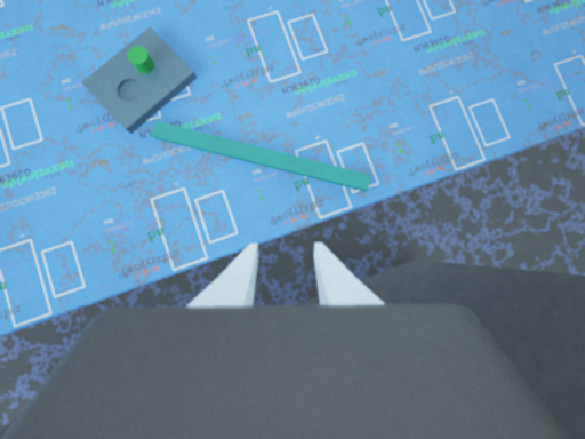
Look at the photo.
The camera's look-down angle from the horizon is 84°.
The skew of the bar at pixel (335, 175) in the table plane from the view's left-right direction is 14°.
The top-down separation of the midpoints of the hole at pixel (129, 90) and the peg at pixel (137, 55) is 0.035 meters.
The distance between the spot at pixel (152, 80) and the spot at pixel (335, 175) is 0.242 meters.
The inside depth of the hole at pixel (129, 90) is 0.005 meters.
